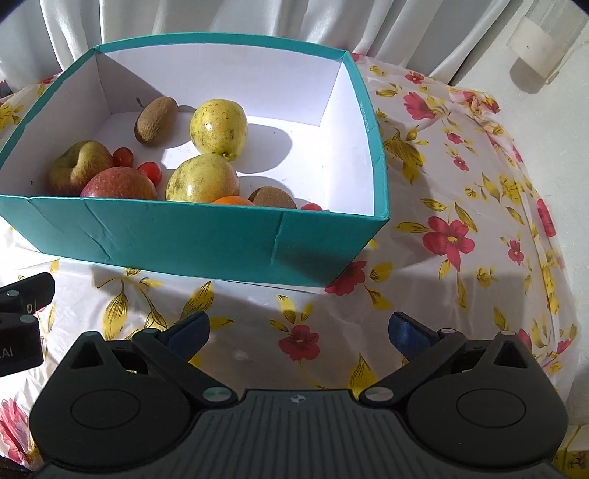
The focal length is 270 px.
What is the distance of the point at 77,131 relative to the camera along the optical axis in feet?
0.680

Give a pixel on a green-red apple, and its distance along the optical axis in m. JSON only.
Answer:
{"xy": [79, 168], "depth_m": 0.167}

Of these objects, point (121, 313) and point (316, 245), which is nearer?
point (316, 245)

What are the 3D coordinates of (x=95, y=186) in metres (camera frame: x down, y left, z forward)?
(-0.044, 0.144, 0.153)

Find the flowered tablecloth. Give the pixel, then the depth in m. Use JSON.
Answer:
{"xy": [460, 221], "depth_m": 0.296}

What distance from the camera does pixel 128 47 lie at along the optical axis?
0.190 m

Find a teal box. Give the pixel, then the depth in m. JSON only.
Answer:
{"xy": [191, 240], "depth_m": 0.145}

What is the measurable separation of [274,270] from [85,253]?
0.155m

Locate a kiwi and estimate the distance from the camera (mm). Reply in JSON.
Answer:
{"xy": [155, 119], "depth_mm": 232}

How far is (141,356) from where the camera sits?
0.071m

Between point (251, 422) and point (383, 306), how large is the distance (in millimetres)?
199

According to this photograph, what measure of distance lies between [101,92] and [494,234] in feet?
1.767

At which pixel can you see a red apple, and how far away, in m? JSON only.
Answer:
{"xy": [119, 184], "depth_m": 0.161}

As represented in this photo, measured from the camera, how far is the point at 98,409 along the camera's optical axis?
0.134 ft

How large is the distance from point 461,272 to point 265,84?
11.62 inches

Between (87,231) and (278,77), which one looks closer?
(87,231)

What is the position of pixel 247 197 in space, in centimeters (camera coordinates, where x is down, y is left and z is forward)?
(-4.7, 4.7, 25.1)

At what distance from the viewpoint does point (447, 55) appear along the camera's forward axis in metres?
0.416

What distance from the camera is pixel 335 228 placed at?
13.8 cm

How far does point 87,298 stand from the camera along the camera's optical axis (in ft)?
0.589

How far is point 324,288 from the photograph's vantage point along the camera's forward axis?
0.728ft

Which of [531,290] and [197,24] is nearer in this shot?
[531,290]
